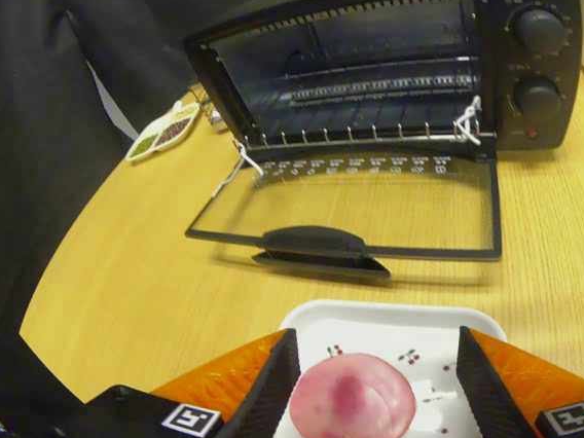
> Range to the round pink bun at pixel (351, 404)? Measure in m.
approx. 0.161 m
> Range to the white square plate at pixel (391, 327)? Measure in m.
approx. 0.216 m
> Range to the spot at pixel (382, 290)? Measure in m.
approx. 0.240 m
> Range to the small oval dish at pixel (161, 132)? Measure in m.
approx. 0.647 m
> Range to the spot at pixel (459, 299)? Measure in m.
approx. 0.206 m
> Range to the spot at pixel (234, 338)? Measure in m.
approx. 0.273 m
